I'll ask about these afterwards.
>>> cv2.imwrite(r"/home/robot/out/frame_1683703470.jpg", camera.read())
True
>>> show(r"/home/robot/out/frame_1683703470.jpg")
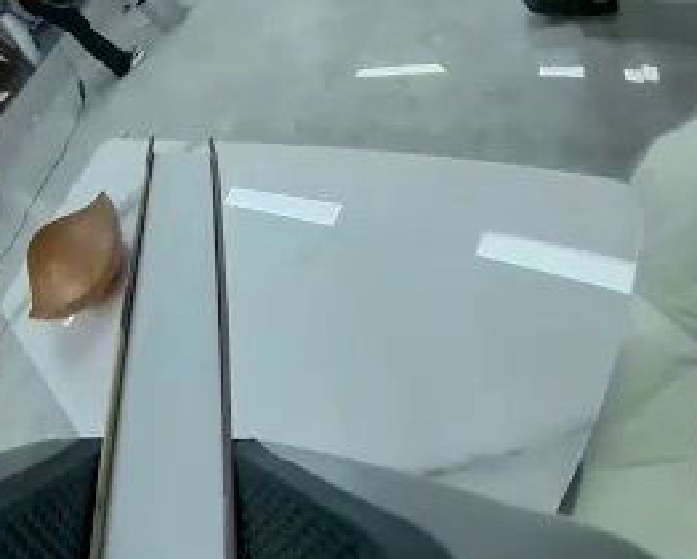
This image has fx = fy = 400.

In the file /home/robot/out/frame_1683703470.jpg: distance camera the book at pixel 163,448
About 3.5 inches.
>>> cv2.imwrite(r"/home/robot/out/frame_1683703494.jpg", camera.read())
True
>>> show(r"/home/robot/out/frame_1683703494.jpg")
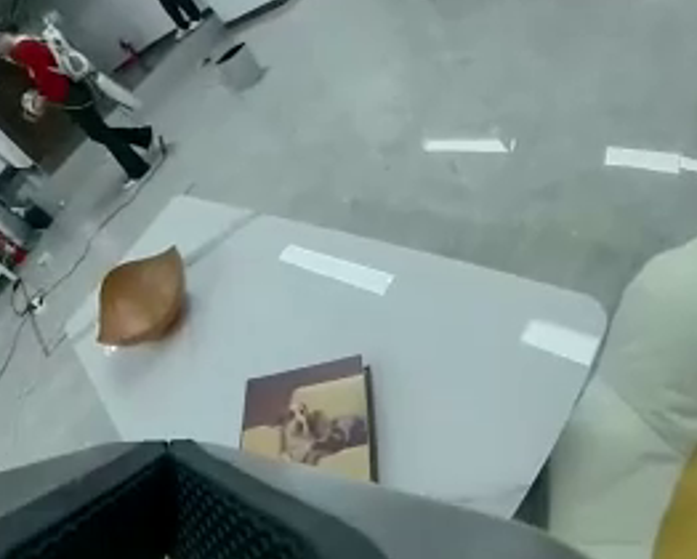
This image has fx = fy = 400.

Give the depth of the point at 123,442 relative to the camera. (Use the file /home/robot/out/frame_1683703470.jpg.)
Roughly 3.3 inches.
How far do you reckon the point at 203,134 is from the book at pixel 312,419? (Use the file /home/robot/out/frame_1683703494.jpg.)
~97.0 inches
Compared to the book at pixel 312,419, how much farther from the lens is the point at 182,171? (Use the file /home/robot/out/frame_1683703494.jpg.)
Around 71.1 inches deeper.
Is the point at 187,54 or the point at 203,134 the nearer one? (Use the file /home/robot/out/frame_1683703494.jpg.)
The point at 203,134 is in front.
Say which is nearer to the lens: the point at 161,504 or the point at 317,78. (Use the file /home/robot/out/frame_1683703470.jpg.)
Closer: the point at 161,504
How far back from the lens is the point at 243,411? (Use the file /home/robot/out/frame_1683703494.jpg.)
Approximately 19.8 inches.
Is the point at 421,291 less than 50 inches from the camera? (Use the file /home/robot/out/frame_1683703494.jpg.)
yes
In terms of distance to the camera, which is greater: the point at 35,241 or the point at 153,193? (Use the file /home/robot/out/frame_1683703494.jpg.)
My answer is the point at 35,241.
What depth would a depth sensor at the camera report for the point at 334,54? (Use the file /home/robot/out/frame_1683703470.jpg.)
That's 52.6 inches.
